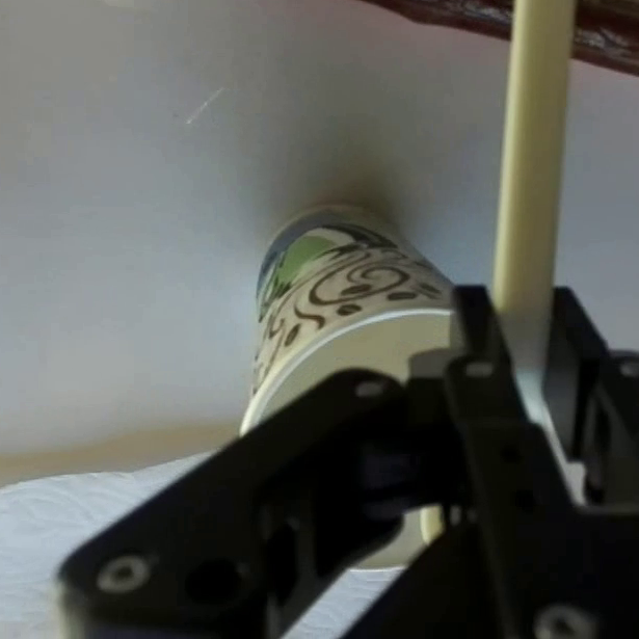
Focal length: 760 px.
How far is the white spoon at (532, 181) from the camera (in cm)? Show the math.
True size ≈ 1.2 cm
Edge pixels: (500, 179), (561, 184)
Size in pixels = √((561 - 500)² + (184 - 179)²) = 61 px
Depth = focal length · true size / size in pixels = 760 · 1.2 / 61 = 15.0 cm
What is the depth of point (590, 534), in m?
0.082
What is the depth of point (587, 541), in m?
0.079
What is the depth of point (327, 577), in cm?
11.1
